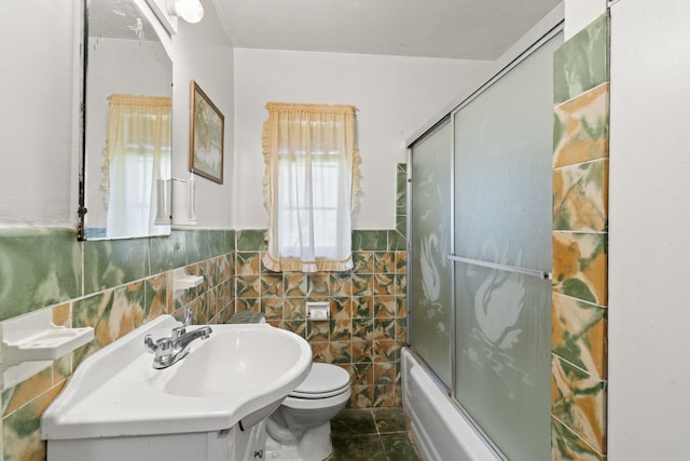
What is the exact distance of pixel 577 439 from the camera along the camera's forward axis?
2.28 feet

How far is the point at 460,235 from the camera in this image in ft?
4.67

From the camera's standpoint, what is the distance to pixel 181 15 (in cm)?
114

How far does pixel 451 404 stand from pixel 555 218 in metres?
1.07

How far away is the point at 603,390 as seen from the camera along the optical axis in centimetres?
64

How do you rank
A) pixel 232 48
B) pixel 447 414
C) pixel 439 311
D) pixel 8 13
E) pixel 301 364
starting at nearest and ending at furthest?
1. pixel 8 13
2. pixel 301 364
3. pixel 447 414
4. pixel 439 311
5. pixel 232 48

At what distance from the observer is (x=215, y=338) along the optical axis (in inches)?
44.4

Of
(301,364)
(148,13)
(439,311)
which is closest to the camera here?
(301,364)

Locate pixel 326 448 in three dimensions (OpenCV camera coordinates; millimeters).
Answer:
(-100, 1160, 1685)

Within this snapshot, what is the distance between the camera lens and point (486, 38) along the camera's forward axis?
6.66ft

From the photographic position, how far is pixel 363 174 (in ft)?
7.16

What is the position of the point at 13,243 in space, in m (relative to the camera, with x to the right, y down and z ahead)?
(-0.58, 0.02, 0.55)

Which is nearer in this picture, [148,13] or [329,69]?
[148,13]

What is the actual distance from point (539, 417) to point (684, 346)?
1.82 feet

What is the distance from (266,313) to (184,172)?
111cm

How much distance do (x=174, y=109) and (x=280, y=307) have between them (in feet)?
4.36

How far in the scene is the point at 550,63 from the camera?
2.88 feet

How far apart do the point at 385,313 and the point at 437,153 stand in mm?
1103

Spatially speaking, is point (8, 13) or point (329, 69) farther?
point (329, 69)

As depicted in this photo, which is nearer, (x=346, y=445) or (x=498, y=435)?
(x=498, y=435)

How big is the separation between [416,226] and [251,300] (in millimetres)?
1184

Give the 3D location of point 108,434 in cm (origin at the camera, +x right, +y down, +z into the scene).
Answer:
(-46, 39, 61)

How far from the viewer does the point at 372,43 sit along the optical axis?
6.79 feet
